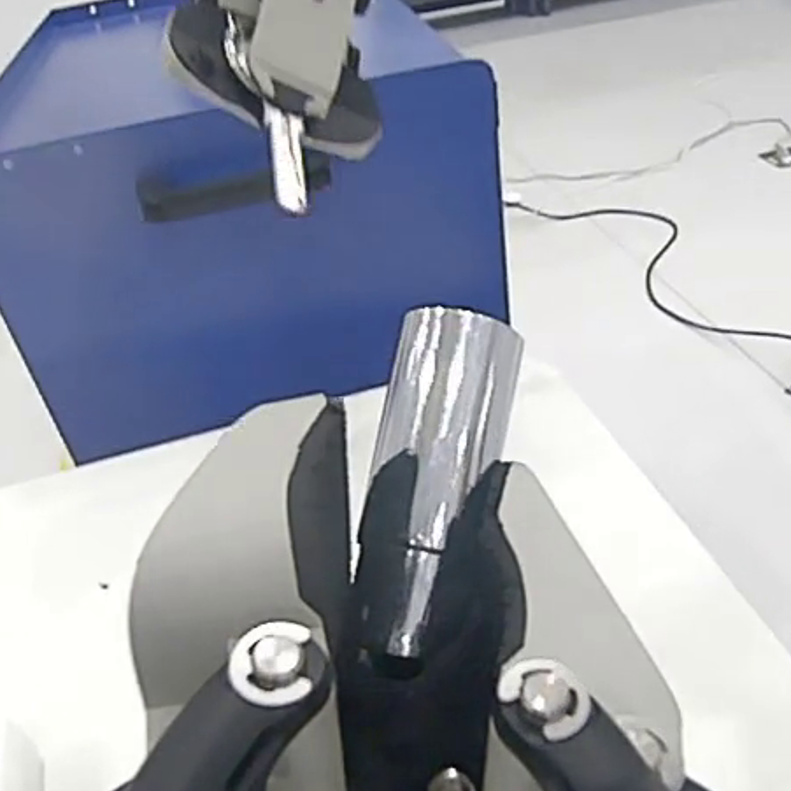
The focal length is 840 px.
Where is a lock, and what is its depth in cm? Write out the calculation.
Location: (437, 428)
Endpoints: (391, 653), (470, 311)
Span in the image = √((470 − 391)² + (653 − 311)²) = 351 px
Physical span ≈ 5.2 cm
Depth = focal length × physical span / span in the image = 840 × 5.2 / 351 = 12.4 cm
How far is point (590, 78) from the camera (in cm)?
319.7
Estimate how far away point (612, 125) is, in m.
2.782
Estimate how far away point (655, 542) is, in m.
0.512
